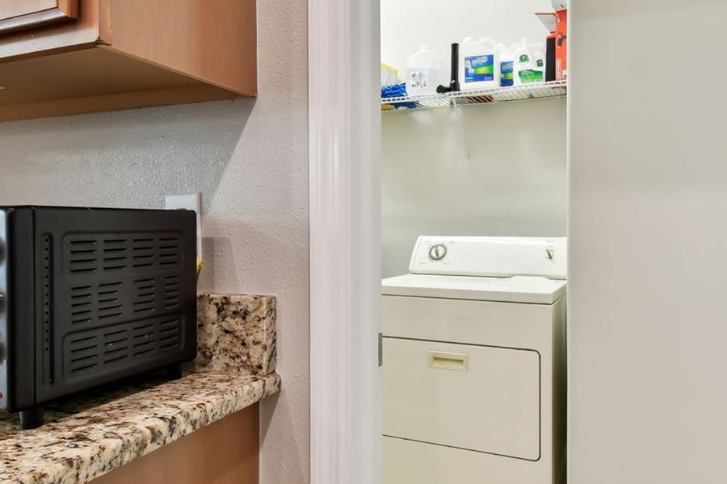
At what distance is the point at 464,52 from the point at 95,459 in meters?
2.16

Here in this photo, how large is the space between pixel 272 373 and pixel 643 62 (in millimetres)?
1303

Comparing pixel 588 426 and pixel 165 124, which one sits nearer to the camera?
pixel 165 124

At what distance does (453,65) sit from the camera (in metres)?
2.44

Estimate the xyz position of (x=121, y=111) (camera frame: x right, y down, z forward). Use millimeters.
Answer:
(-432, -236, 1088)

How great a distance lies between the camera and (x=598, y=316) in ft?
5.38

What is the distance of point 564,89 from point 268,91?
165cm

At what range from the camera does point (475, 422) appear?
1964 mm

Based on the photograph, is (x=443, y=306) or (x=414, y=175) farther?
(x=414, y=175)

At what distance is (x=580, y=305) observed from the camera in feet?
5.45

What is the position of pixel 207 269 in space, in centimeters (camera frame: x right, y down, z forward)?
(-26, 5, 101)

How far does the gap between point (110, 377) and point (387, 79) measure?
2086 mm

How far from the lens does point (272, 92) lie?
3.14ft

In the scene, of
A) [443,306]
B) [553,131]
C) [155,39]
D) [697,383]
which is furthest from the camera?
[553,131]

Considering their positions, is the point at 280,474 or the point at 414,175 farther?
the point at 414,175

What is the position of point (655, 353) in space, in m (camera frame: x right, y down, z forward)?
(0.81, 0.31, 1.57)

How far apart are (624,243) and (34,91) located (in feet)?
4.70

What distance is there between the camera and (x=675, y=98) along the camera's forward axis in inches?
60.1

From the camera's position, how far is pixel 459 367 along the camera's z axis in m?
1.98

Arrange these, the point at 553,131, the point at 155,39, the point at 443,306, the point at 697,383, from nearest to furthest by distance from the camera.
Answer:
1. the point at 155,39
2. the point at 697,383
3. the point at 443,306
4. the point at 553,131

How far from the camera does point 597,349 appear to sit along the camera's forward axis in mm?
1640

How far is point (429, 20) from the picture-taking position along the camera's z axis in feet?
8.88

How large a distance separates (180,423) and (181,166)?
462 mm
